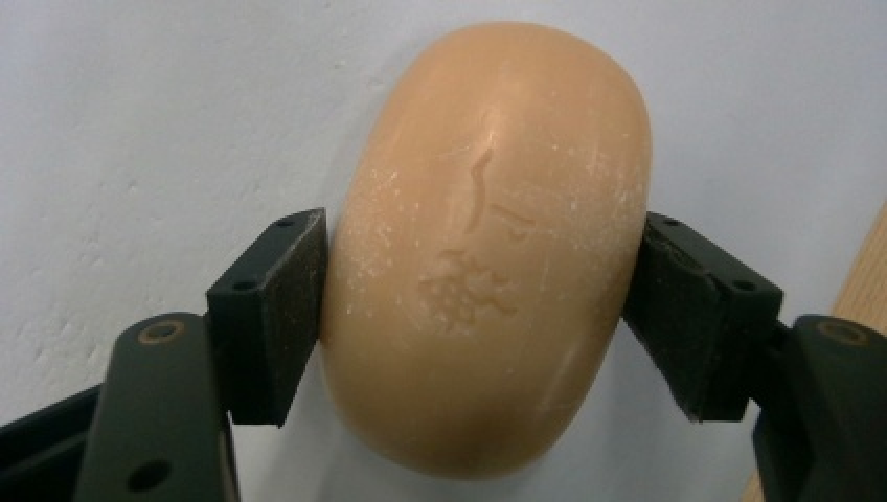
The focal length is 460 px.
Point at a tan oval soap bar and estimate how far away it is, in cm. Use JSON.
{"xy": [490, 224], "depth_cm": 7.6}
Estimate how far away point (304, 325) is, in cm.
8.5
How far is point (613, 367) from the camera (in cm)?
10.9
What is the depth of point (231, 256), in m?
0.109
